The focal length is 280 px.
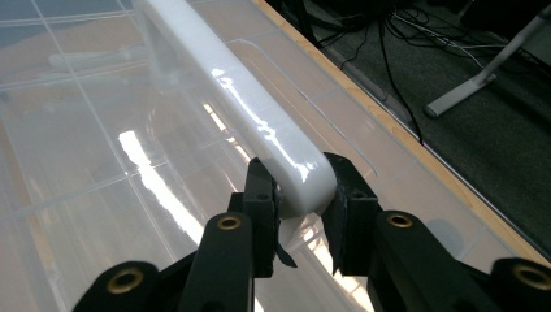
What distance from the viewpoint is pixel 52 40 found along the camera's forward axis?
0.412 metres

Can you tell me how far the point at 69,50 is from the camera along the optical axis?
0.407m

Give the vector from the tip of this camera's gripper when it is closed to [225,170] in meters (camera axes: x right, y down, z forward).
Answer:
(-0.068, 0.011, 0.225)

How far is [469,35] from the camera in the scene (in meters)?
1.630

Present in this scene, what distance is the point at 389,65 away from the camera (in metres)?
1.452

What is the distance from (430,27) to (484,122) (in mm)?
669

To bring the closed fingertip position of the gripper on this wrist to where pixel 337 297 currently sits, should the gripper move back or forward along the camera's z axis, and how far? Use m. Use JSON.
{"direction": "forward", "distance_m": 0.169}

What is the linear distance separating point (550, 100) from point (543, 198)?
61.8 cm

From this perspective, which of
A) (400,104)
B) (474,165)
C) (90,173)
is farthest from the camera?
(400,104)

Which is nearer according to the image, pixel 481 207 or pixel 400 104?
pixel 481 207

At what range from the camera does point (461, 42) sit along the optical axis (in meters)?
1.589

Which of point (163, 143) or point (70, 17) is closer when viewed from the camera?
point (163, 143)

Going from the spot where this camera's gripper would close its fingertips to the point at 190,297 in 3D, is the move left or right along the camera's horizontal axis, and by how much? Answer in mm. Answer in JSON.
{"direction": "left", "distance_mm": 24}

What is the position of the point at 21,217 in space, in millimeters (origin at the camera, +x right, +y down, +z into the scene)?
(-261, 64, 289)

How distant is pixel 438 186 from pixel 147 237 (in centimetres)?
35.0

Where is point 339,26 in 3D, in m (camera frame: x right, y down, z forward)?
(0.355, -0.707, 1.539)

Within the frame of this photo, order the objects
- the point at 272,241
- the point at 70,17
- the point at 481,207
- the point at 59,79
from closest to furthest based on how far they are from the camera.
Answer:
1. the point at 272,241
2. the point at 481,207
3. the point at 59,79
4. the point at 70,17

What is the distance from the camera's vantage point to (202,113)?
0.374m

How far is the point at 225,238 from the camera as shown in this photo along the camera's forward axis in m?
0.065

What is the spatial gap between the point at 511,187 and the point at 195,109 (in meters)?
1.355

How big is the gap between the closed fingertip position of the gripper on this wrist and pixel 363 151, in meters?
0.281

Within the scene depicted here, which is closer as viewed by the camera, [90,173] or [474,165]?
[90,173]

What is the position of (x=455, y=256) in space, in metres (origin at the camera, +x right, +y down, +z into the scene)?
(0.203, 0.114, 0.316)

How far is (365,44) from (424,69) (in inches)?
12.91

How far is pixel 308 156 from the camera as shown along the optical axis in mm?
89

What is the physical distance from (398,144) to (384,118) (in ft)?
0.144

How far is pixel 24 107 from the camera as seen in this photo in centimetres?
35.3
